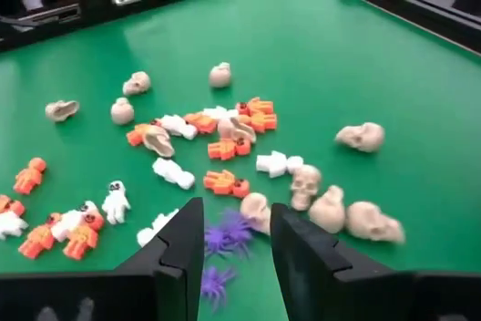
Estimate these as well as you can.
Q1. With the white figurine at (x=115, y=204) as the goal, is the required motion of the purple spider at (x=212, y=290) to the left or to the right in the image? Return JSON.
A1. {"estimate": "left"}

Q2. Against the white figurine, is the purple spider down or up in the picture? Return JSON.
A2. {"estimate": "down"}

